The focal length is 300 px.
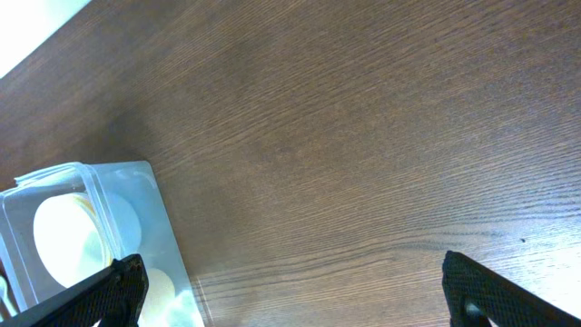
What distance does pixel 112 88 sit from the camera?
387mm

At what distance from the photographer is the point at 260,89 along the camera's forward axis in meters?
0.319

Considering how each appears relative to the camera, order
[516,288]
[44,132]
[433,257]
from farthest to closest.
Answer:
[44,132] > [433,257] > [516,288]

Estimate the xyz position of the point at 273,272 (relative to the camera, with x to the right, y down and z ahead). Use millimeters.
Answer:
(-17, 130, 346)

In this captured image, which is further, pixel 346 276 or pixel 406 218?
pixel 346 276

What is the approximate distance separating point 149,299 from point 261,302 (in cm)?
12.9

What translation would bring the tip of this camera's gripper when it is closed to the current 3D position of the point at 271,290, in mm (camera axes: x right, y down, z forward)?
(-19, 118, 256)

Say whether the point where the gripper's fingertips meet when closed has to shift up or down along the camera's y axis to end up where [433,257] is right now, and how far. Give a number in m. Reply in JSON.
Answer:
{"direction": "down", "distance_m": 0.058}

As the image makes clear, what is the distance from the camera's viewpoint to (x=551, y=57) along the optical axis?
0.235 meters

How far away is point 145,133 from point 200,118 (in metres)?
0.086

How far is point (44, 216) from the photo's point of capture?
35.5 centimetres

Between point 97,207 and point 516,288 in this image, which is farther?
point 97,207

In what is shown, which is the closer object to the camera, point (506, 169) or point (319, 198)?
point (506, 169)

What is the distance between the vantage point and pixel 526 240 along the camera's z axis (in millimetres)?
258

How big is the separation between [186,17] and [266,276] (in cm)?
31.6

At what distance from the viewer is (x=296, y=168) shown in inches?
12.53

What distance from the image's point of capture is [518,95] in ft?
0.804

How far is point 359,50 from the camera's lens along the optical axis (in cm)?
28.1

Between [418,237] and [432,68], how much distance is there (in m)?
0.160

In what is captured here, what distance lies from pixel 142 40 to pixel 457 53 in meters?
0.348

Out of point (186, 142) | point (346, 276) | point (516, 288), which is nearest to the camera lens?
point (516, 288)

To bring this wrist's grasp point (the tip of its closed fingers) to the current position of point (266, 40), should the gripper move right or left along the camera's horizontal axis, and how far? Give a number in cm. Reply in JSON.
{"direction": "left", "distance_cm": 2.2}

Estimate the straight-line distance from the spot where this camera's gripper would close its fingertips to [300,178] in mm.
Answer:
225

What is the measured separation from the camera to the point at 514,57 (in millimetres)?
242

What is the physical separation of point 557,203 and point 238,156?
0.303 m

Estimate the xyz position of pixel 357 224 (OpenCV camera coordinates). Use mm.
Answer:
(72, 65, 306)

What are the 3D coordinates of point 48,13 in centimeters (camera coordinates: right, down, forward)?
(-30.6, -19.1, 37.4)
